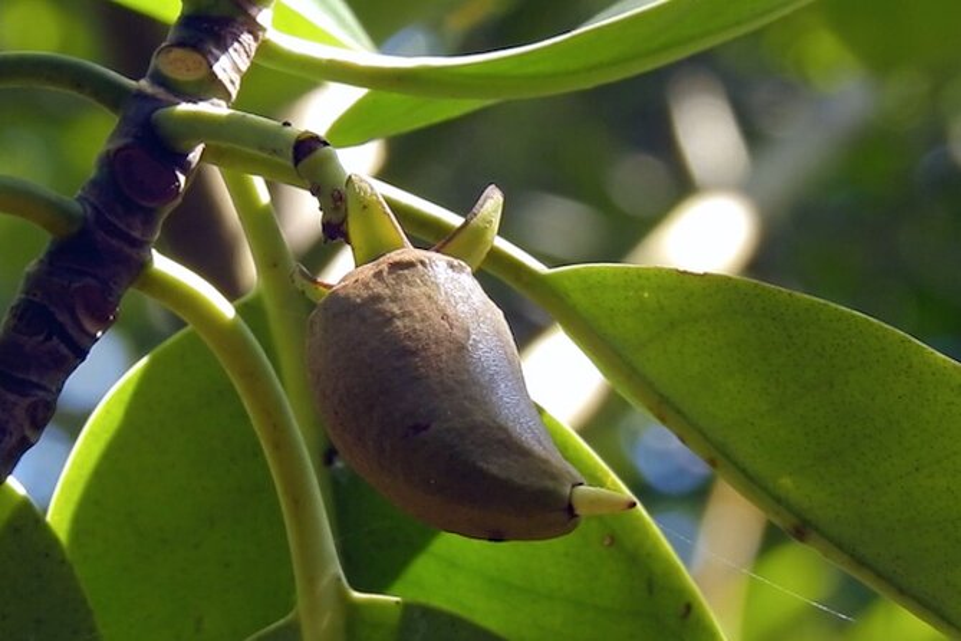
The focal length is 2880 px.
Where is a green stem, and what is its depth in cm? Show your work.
Pixel: (402, 206)
Opposite edges: (210, 143), (543, 269)
Apparent size = √((543 − 210)² + (269 − 143)²) = 356 px
True size ≈ 3.6 cm
Distance = focal length × true size ÷ apparent size = 2880 × 3.6 ÷ 356 = 29.1 cm
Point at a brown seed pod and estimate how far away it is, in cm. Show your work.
Pixel: (437, 401)
Opposite edges: (348, 275), (535, 536)
Apparent size = √((535 − 348)² + (536 − 275)²) = 321 px
True size ≈ 2.7 cm
Distance = focal length × true size ÷ apparent size = 2880 × 2.7 ÷ 321 = 24.2 cm
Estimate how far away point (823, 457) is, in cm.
30.3
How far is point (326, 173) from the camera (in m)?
0.263
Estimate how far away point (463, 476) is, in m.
0.240
